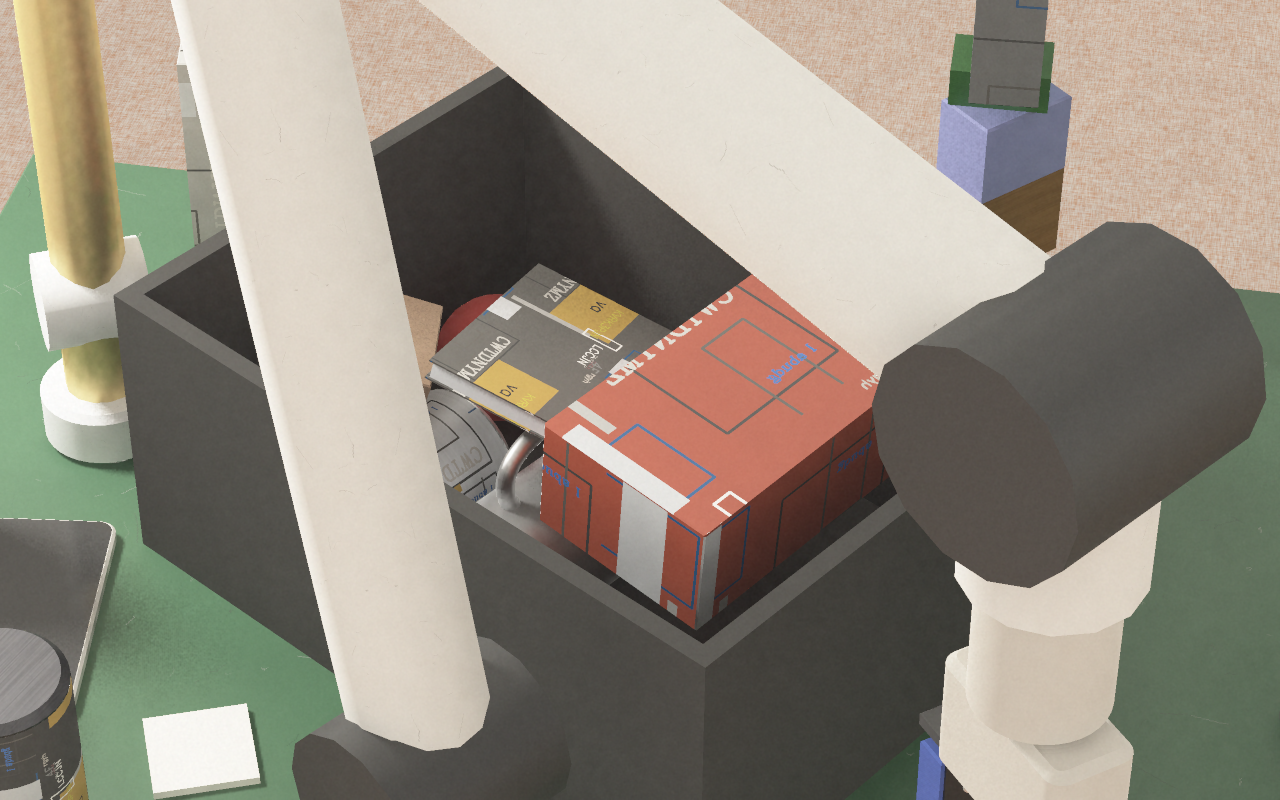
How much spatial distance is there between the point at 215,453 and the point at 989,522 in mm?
760

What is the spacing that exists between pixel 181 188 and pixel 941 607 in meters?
0.635

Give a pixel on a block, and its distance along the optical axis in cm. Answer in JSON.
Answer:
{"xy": [1002, 145], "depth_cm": 185.1}

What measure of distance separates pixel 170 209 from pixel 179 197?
13mm

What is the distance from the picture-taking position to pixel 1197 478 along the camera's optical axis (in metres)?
1.868

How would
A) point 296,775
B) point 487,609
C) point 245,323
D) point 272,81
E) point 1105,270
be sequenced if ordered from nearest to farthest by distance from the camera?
1. point 1105,270
2. point 272,81
3. point 296,775
4. point 487,609
5. point 245,323

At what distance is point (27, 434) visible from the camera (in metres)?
1.892

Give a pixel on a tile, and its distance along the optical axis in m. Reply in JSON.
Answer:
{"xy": [200, 751], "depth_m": 1.697}

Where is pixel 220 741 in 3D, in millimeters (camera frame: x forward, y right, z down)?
(1702, -211, 172)

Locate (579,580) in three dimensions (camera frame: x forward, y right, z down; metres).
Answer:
(1.552, -0.028, 0.083)

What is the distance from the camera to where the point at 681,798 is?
5.165 feet

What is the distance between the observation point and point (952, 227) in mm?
1052

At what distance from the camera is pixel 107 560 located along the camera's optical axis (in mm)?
1801

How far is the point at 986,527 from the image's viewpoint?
1.034m

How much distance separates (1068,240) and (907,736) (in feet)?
6.342

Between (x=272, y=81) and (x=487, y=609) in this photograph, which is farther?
(x=487, y=609)

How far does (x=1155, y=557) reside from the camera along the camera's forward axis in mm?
1818

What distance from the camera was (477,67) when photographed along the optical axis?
12.543 ft

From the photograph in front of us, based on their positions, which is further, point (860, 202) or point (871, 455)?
point (871, 455)
